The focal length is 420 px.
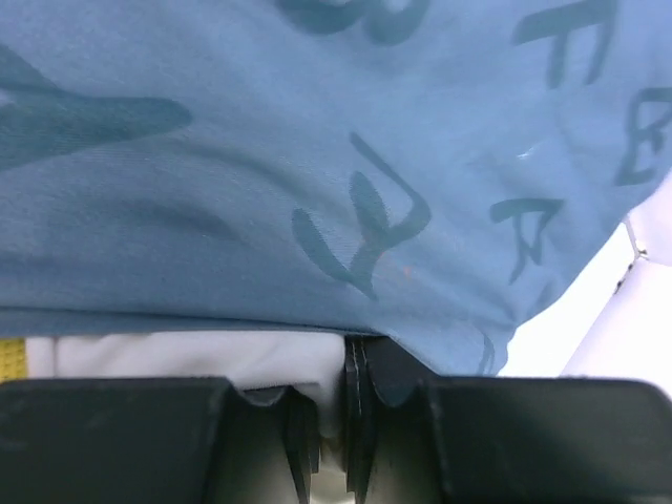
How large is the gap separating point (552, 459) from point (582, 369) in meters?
0.657

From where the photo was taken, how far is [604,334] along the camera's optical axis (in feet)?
1.904

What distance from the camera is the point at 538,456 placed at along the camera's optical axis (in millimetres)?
29

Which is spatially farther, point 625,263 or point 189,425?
point 625,263

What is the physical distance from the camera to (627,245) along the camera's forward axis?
1.896 ft

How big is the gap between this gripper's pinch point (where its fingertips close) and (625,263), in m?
0.616

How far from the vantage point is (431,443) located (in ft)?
0.097

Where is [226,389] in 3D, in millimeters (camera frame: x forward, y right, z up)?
(33, -9, -11)

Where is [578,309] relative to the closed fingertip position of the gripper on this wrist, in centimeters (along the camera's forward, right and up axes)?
(40.0, 33.1, -5.6)

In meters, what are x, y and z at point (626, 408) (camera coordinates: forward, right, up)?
(0.031, 0.022, -0.012)

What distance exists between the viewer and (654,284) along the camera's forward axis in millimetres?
574

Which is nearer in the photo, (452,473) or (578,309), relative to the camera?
(452,473)

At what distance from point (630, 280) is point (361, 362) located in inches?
26.26

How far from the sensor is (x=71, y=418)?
0.100 ft

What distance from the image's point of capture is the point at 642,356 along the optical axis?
54.1 cm

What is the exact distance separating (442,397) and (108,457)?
0.081 ft

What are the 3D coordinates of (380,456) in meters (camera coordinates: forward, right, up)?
(0.053, 0.006, -0.026)

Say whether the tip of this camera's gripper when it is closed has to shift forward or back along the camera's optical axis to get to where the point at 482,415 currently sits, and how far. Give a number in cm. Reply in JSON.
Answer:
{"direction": "back", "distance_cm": 11.9}

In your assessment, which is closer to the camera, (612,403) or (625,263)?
(612,403)

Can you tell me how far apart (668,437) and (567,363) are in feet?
2.159

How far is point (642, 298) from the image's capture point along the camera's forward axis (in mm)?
575

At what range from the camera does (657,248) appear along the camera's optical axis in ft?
1.796
